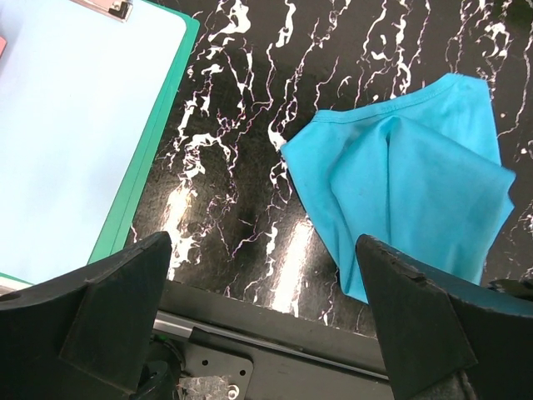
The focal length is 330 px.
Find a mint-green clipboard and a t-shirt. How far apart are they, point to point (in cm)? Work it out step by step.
Mint-green clipboard: at (75, 142), depth ~ 32.9 cm
T-shirt: at (409, 187), depth ~ 29.9 cm
Offset in the image plane ~ 33.1 cm
Depth offset = 32.9 - 29.9 = 3.0 cm
Total distance = sqrt(offset in the image plane**2 + depth offset**2) = sqrt(33.1**2 + 3.0**2) = 33.2 cm
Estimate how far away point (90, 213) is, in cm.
32.8
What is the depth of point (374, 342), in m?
0.358
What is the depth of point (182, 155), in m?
0.342
